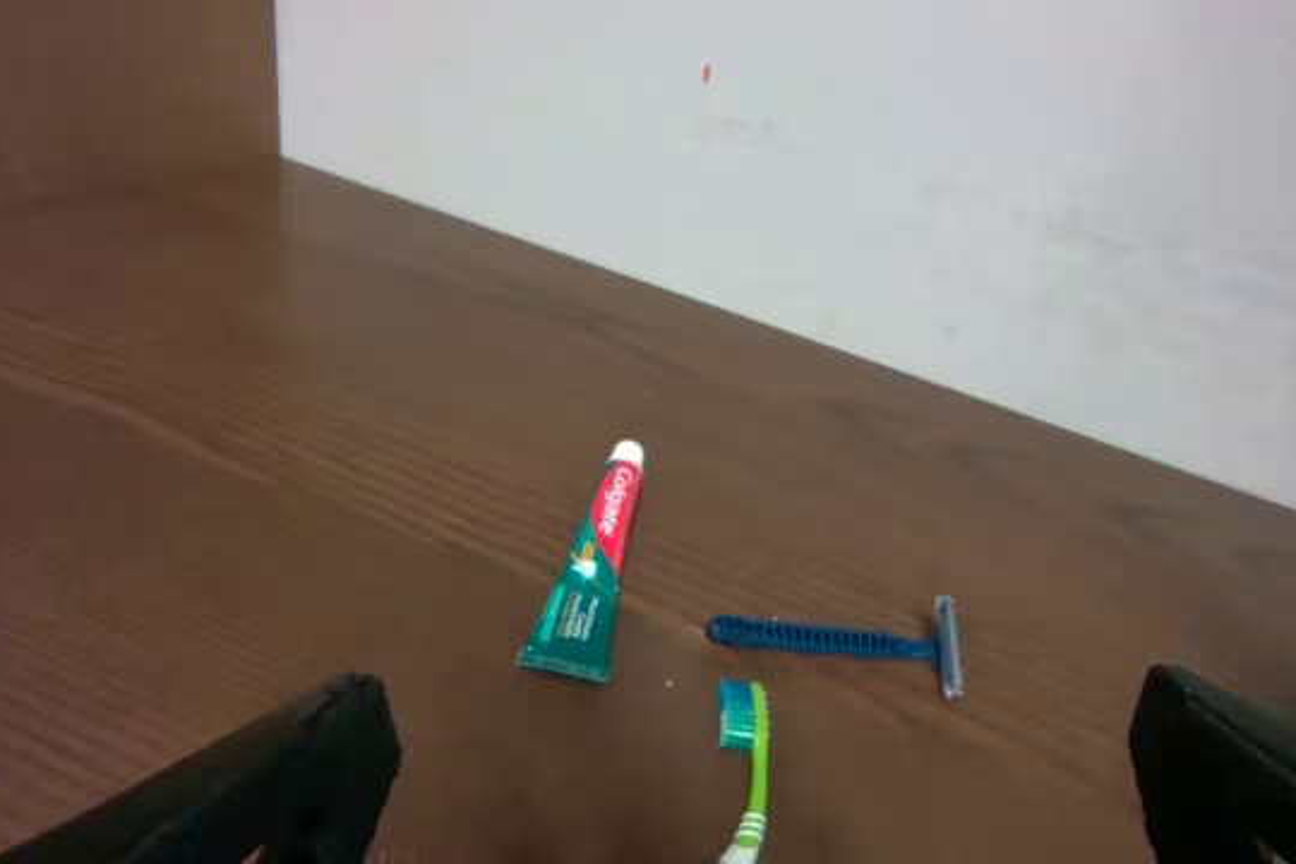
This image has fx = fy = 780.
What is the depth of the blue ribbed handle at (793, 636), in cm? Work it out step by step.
Real size ≈ 10.5 cm
Endpoints: (706, 628), (933, 651)
Apparent size = √((933 − 706)² + (651 − 628)²) = 228 px
Depth = focal length × real size / apparent size = 780 × 10.5 / 228 = 35.9 cm
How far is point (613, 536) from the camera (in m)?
0.343
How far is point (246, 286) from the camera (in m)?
0.478
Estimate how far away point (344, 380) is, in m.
0.422
